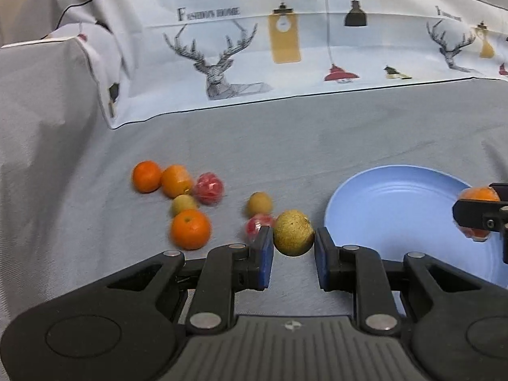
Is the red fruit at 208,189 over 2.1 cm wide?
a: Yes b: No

a

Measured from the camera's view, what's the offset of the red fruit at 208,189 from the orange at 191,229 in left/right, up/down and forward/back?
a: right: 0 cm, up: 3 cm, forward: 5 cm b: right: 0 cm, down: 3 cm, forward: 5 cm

a

